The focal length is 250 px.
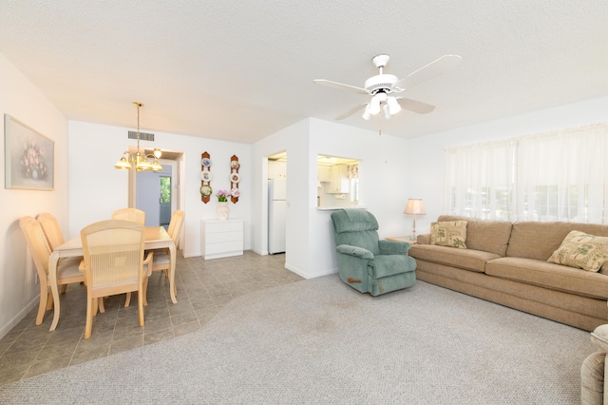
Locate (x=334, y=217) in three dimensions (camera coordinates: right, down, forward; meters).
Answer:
(0.45, 0.21, 3.68)

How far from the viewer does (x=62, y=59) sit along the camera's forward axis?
2180mm

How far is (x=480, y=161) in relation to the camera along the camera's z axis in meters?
3.97

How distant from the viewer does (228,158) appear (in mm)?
5371

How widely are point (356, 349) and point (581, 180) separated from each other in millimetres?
3443

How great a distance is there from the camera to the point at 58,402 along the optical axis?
1.49 metres

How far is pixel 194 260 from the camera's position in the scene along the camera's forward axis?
15.8ft

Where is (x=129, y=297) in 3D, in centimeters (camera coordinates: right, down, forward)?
(-194, 105, 282)

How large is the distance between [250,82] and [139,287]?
2263 millimetres

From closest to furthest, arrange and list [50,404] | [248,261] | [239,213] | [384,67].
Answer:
1. [50,404]
2. [384,67]
3. [248,261]
4. [239,213]

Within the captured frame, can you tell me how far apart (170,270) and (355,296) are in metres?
2.20

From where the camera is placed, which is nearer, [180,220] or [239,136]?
[180,220]

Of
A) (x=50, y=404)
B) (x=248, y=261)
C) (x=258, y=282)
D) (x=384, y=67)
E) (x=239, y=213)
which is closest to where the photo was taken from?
(x=50, y=404)

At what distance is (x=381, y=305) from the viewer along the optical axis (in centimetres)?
284

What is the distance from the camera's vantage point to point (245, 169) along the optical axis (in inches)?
220

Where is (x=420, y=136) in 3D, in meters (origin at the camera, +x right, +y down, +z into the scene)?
(2.24, -1.27, 4.87)

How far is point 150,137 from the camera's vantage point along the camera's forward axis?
454cm

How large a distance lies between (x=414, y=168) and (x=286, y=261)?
3079 millimetres

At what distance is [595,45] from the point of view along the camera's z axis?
195 cm

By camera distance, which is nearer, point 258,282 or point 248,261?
point 258,282

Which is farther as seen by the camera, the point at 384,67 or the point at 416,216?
the point at 416,216

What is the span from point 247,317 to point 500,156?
413cm

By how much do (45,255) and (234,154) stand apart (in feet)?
11.5
